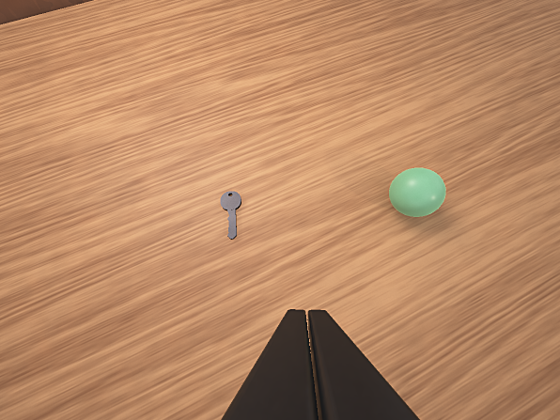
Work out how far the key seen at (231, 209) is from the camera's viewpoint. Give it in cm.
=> 22.4 cm from the camera.
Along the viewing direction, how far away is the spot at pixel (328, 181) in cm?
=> Looks like 23.8 cm.
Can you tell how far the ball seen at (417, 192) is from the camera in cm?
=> It's 18.9 cm away.
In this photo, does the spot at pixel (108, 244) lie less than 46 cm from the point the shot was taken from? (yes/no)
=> Yes
